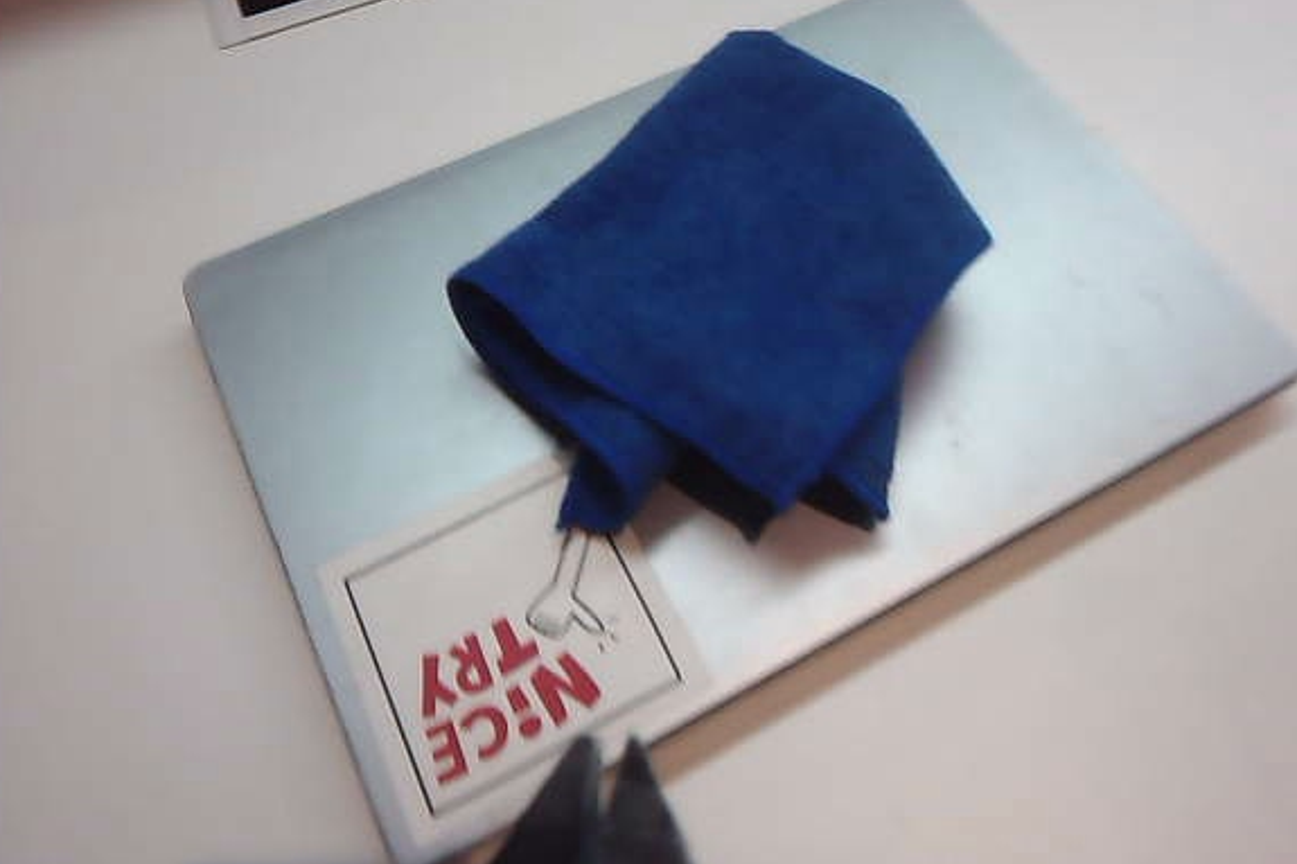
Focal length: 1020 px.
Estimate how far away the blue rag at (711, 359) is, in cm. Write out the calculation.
Actual size ≈ 15.6 cm
Edges: (569, 484), (938, 162)
Size in the image = √((938 - 569)² + (484 - 162)²) = 490 px
Distance = focal length · actual size / size in the image = 1020 · 15.6 / 490 = 32.5 cm
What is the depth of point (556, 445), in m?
0.329
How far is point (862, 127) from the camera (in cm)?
34.2
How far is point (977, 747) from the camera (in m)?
0.302
